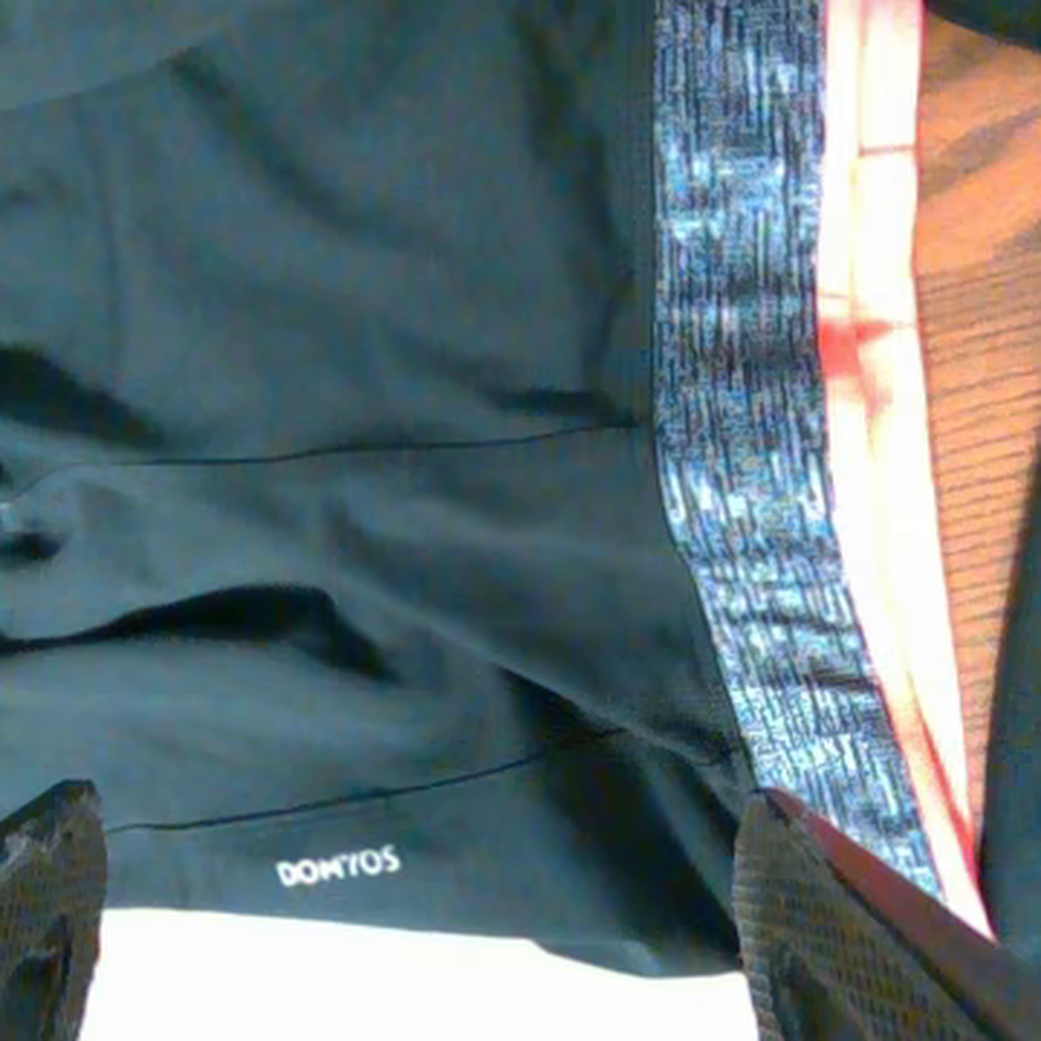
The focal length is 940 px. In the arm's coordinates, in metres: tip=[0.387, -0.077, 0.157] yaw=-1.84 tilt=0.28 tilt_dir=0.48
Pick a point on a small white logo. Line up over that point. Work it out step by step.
Small white logo: at (368, 863)
Spot straight below the gripper: (544, 514)
Gap right in the image ≈ -0.047 m
Gap up in the image ≈ -0.105 m
Image right, in the arm's axes = (cos(yaw), sin(yaw)) = (cos(-1.84), sin(-1.84)) = (-0.266, -0.964)
Image up, in the arm's axes = (-sin(yaw), cos(yaw)) = (0.964, -0.266)
Move = gap right * image right + gap up * image up = -0.047 * (-0.266, -0.964) + (-0.105) * (0.964, -0.266) = (-0.089, 0.073) m
Target = tip + move = (0.387, -0.077) + (-0.089, 0.073) = (0.298, -0.004) m
Length of the move = sqrt((-0.089)^2 + 0.073^2) = 0.115 m
Lined up before the move (within 0.02 m)? 0.115 >= 0.02, so no
